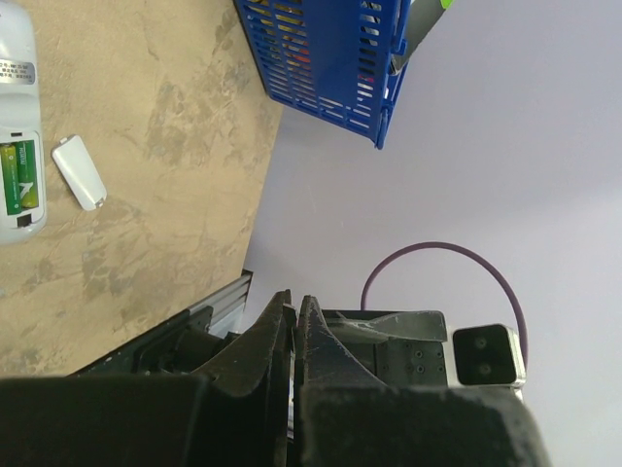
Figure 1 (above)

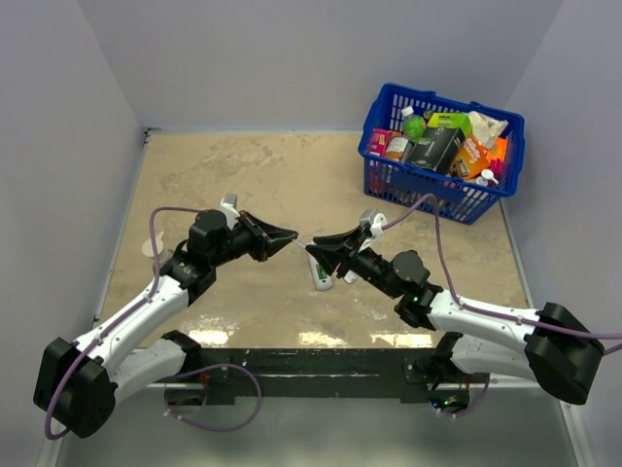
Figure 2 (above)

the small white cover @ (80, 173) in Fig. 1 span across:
25 millimeters
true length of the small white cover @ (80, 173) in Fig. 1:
61 millimeters
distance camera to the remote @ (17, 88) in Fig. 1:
212 millimeters
